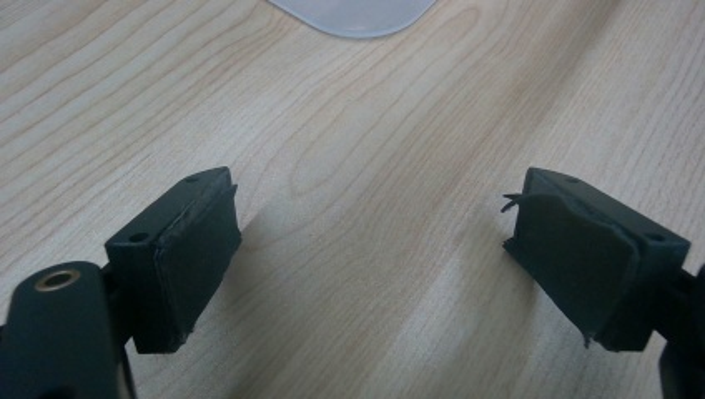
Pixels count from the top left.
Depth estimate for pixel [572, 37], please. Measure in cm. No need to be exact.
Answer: 14 centimetres
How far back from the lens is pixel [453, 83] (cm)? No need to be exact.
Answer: 13 centimetres
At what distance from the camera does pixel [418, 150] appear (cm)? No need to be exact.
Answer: 11 centimetres
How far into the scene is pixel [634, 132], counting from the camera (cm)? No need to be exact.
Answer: 12 centimetres
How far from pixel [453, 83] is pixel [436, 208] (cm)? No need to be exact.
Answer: 5 centimetres
